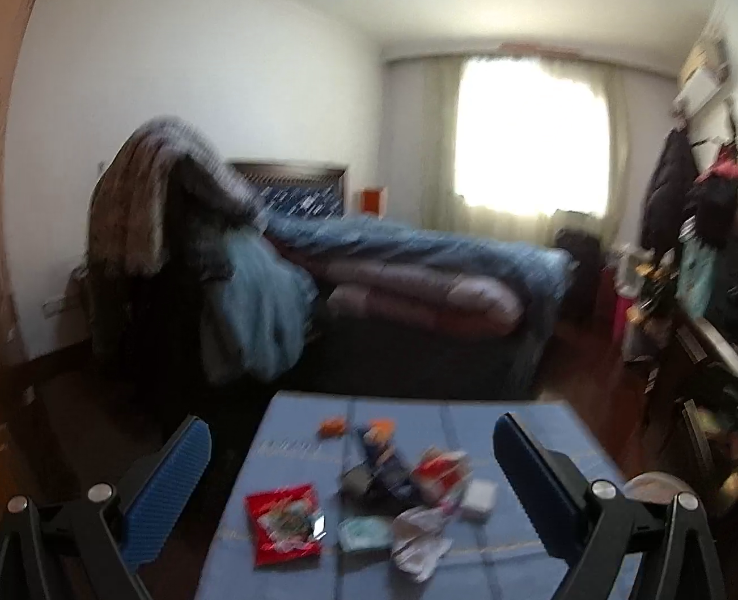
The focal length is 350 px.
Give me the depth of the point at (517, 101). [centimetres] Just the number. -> 279.2
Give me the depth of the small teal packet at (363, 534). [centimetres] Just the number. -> 32.6
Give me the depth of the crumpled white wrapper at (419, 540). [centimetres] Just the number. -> 30.4
